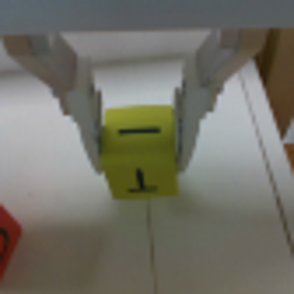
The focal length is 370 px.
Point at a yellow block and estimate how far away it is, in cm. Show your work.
Pixel: (138, 159)
Endpoints: (102, 154), (172, 150)
Span in the image = √((172 − 102)² + (154 − 150)²) = 70 px
Real span ≈ 3.8 cm
Distance = focal length × real span / span in the image = 370 × 3.8 / 70 = 20.1 cm
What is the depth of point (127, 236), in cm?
20.6
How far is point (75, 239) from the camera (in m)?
0.206
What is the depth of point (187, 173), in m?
0.225
